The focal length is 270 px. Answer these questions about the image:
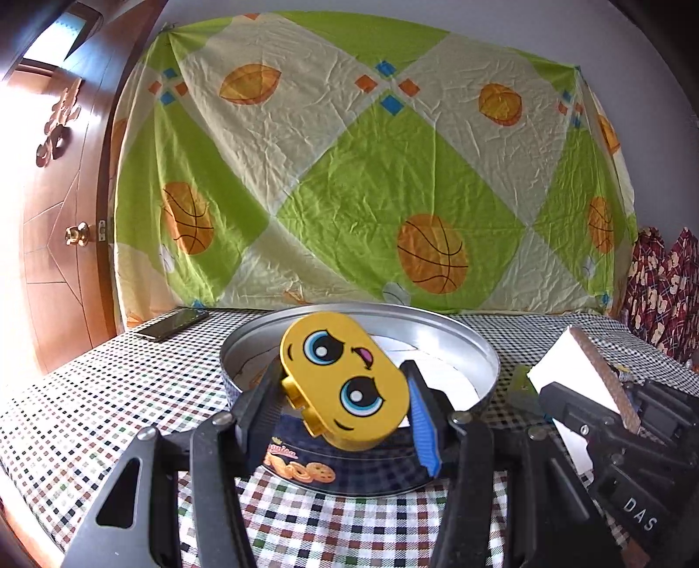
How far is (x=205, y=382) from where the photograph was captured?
27.6 cm

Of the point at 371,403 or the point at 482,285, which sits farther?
the point at 482,285

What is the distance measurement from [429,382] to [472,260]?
0.326 m

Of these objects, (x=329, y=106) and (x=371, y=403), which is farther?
(x=329, y=106)

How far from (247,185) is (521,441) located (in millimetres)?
561

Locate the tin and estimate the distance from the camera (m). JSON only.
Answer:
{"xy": [476, 345], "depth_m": 0.262}

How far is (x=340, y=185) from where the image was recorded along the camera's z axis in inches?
18.66

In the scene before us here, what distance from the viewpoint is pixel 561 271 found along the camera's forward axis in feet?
1.641

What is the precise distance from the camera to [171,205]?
1.528ft

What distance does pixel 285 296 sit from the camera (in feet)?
1.809

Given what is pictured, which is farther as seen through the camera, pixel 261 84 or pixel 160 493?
pixel 261 84

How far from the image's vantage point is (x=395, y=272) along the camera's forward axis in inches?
20.55

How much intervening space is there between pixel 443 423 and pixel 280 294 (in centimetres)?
50.4

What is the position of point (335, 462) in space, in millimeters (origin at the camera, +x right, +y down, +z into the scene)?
(-4, 97, 138)

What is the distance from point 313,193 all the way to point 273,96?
24.3 centimetres

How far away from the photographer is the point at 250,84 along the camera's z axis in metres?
0.412

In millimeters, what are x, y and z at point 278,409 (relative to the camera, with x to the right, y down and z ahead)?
(-25, 45, 100)

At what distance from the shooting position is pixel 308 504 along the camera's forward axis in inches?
5.42
